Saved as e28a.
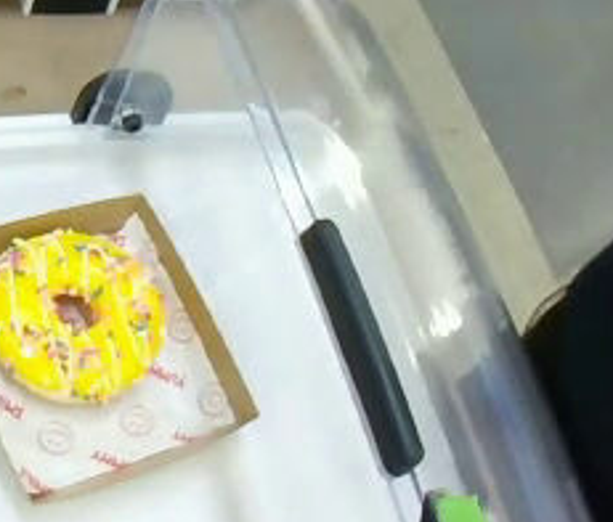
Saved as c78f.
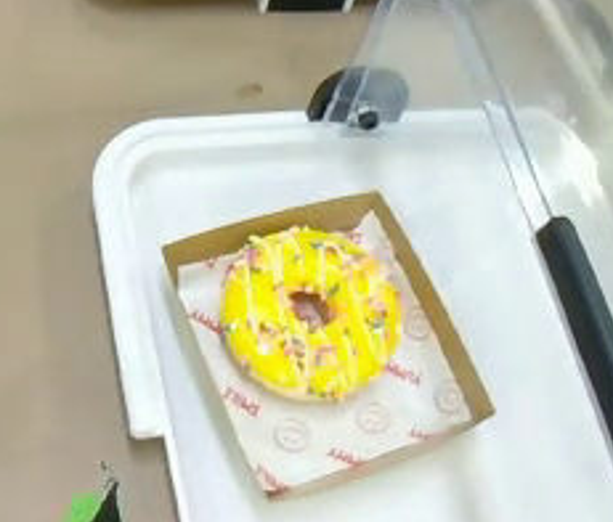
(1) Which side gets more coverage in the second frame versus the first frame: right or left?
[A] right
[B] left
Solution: B
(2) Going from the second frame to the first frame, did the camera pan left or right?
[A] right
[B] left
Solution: A
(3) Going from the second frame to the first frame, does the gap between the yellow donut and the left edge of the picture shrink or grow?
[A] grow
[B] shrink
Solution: B
